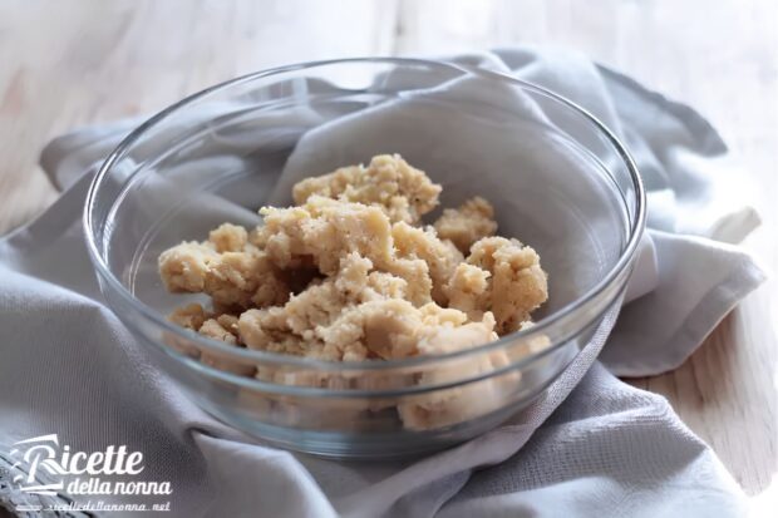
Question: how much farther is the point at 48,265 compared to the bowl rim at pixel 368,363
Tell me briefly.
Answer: 6.8 inches more distance.

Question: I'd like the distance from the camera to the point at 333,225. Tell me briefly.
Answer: Roughly 23.8 inches from the viewpoint.

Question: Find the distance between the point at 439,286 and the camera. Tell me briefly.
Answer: Depth: 24.5 inches.

